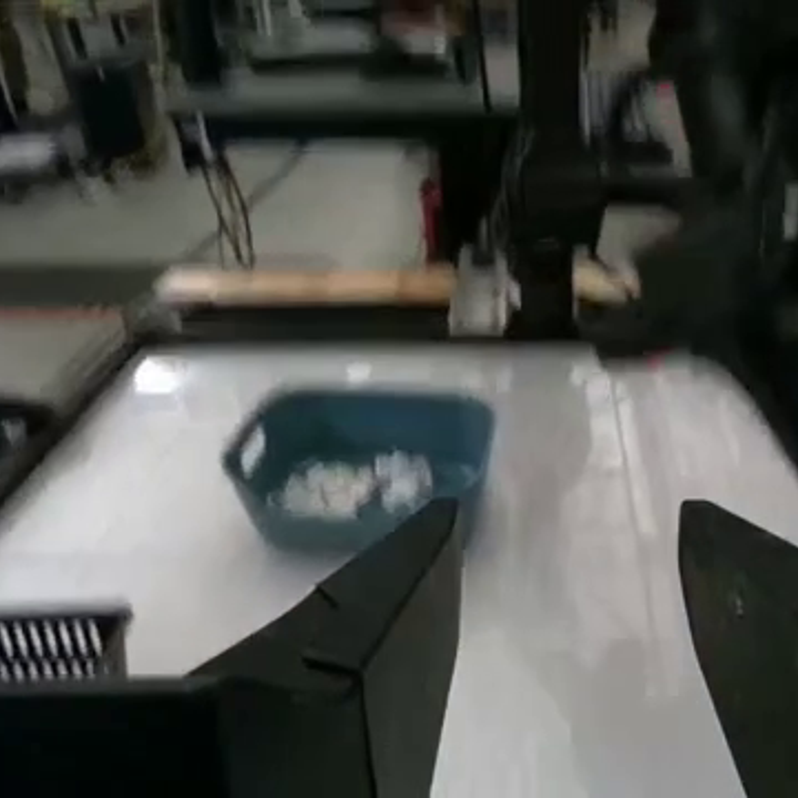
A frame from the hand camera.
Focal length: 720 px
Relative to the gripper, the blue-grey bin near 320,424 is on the left.
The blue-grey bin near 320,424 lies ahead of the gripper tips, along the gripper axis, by 13.7 inches.
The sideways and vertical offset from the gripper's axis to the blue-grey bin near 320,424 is 5.3 inches to the left and 4.7 inches down.
